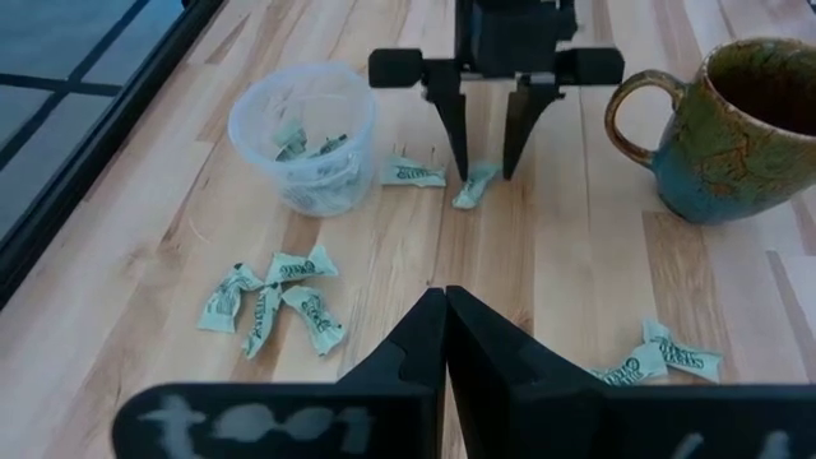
> If the hand keeps moving straight where it points, how far until the fingertips are level with the glazed mug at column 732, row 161 in inches?
roughly 6.5 inches
> If the hand keeps moving straight where it points, how far until the fingertips are level with the cup at column 315, row 96 in inches?
roughly 10.2 inches
> If the hand keeps moving straight where it points, how far until the fingertips are level with the pale green-and-white wrapper at column 695, row 361 in inches?
roughly 5.0 inches
> How far do I shift left or right to line up with the pale green-and-white wrapper at column 695, row 361 in inches?
6.9 inches to the right
> What is the two-direction offset between the gripper axis and the glazed mug in inches?
7.7 inches to the right, then 0.4 inches up
